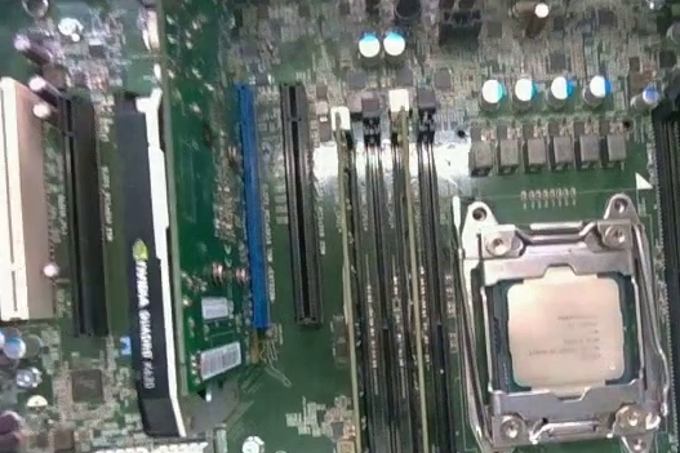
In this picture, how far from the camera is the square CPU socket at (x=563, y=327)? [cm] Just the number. 19.2
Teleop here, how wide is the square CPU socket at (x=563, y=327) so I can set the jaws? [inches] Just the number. 1.7
